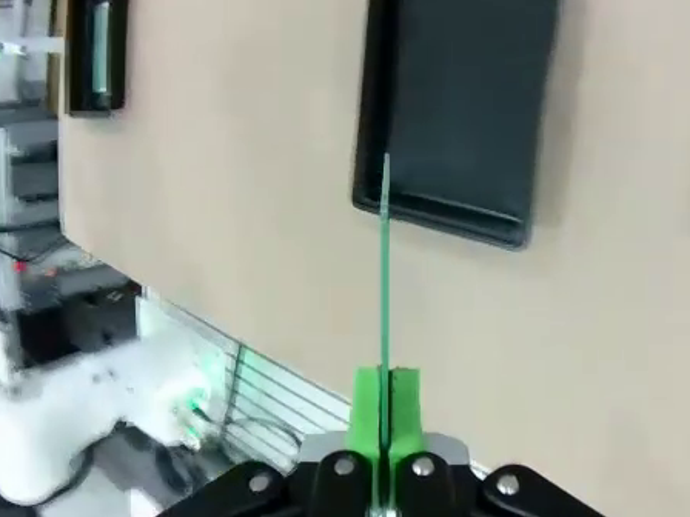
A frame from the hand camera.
Pixel <579, 476> lies at roughly 36.3 cm from the camera.
Pixel <304, 342> lies at roughly 51.4 cm from the camera.
Pixel <305, 142> lies at roughly 46.3 cm from the camera.
Pixel <436, 342> lies at roughly 42.2 cm from the camera.
Pixel <658, 233> lies at roughly 30.3 cm from the camera.
Pixel <97, 326> lies at roughly 253.6 cm from the camera.
